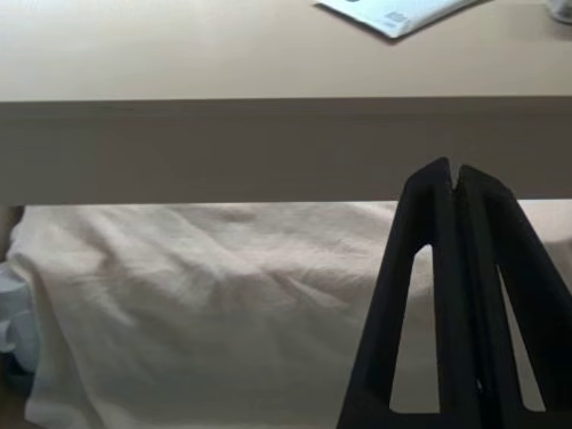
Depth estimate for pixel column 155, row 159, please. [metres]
0.575 metres.

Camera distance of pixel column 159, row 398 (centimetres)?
The camera is 91.1 centimetres from pixel column 159, row 398.

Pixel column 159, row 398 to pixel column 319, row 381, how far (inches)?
The distance is about 7.6 inches.

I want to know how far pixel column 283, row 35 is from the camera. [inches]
Approximately 23.5 inches.

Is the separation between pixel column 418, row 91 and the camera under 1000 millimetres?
yes

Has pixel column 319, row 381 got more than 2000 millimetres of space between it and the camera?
no

